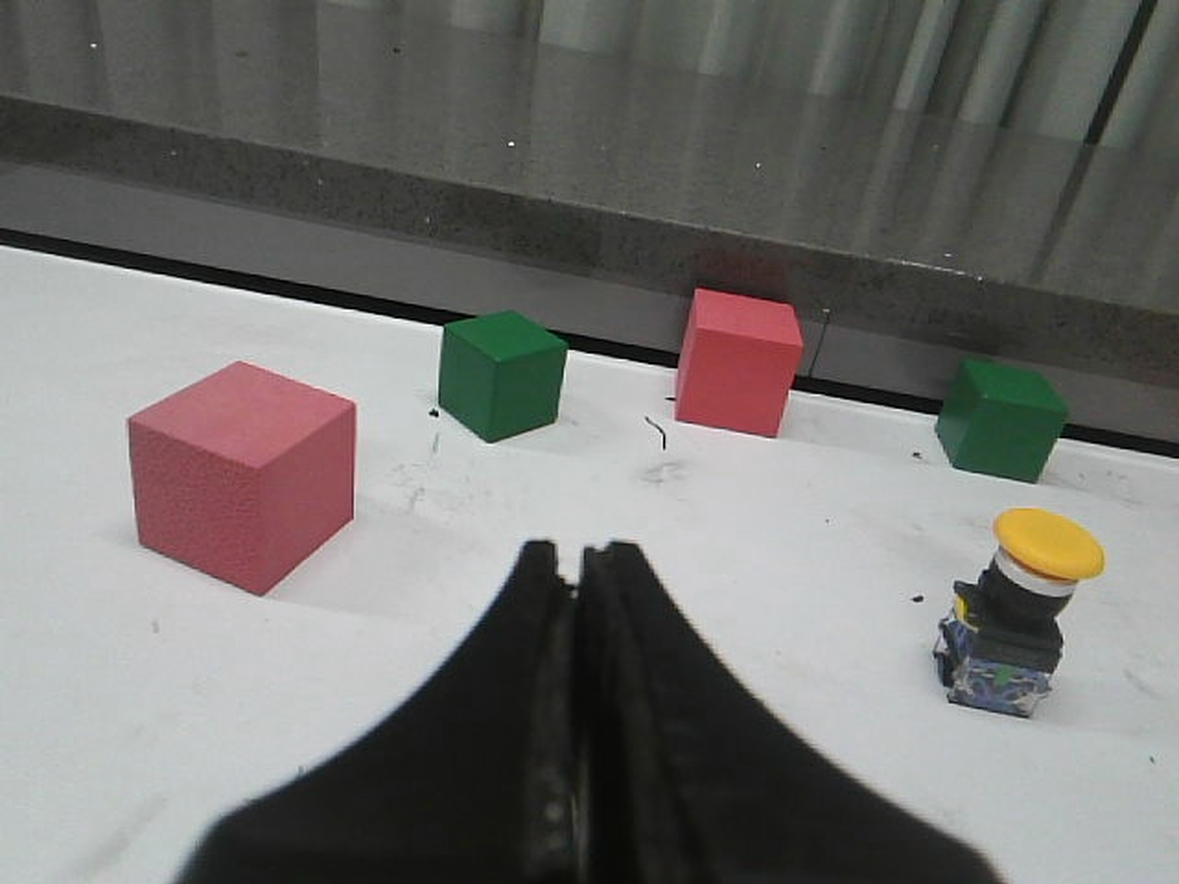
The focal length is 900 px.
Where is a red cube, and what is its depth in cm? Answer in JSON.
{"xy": [244, 459], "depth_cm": 32.1}
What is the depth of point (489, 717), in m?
0.075
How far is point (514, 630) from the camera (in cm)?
9.5
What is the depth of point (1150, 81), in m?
1.062
